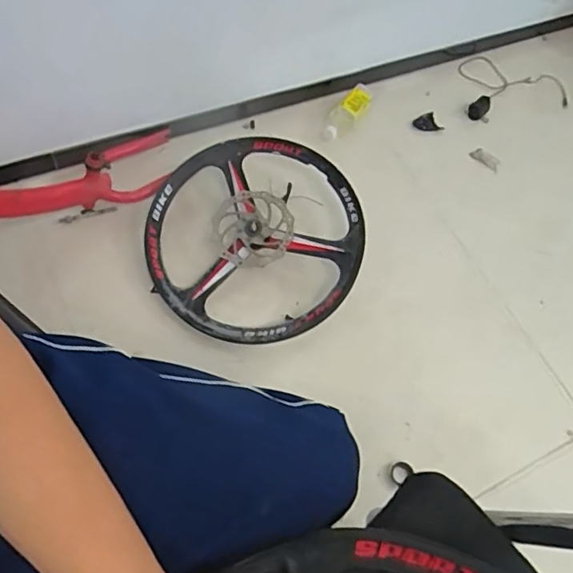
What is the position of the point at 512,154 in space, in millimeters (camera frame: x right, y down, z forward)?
(563, -330, 1420)

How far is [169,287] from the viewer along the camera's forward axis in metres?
1.05

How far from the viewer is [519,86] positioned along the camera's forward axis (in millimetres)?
1530

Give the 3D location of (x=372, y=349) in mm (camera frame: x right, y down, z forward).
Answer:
(171, 125, 1127)

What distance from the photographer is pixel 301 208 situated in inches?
47.95

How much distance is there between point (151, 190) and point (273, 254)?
0.933ft

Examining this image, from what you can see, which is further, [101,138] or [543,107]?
[543,107]

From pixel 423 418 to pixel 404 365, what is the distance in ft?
0.37

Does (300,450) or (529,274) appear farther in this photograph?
(529,274)

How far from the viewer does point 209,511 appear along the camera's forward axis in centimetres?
45.0

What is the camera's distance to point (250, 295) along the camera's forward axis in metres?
1.13

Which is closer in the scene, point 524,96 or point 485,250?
point 485,250

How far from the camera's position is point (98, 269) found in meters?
1.10

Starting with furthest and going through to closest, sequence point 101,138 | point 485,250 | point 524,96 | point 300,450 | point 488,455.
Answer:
point 524,96, point 485,250, point 101,138, point 488,455, point 300,450

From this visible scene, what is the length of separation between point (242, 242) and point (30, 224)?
1.371 ft

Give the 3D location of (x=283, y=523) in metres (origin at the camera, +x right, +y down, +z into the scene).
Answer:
(-0.002, 0.198, 0.469)

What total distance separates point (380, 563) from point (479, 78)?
1374mm

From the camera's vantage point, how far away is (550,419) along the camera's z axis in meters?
1.07

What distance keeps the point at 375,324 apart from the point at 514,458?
0.35 meters

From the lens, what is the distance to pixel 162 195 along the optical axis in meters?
1.11

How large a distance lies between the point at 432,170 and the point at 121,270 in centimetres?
75.8

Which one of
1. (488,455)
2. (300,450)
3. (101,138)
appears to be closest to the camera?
(300,450)

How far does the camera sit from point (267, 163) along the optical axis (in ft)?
4.02
